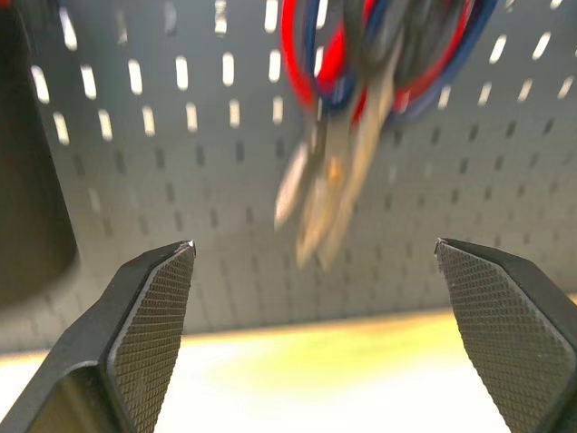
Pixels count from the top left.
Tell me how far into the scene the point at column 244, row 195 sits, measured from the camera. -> 0.224 m
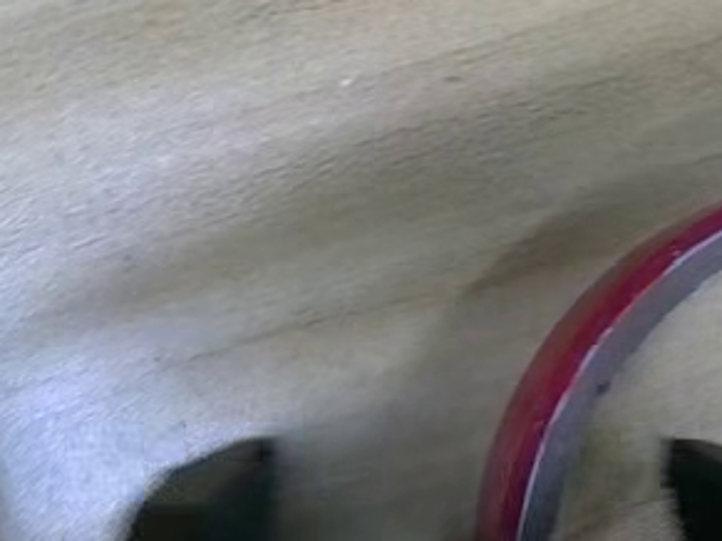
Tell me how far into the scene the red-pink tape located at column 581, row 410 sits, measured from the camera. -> 0.098 m
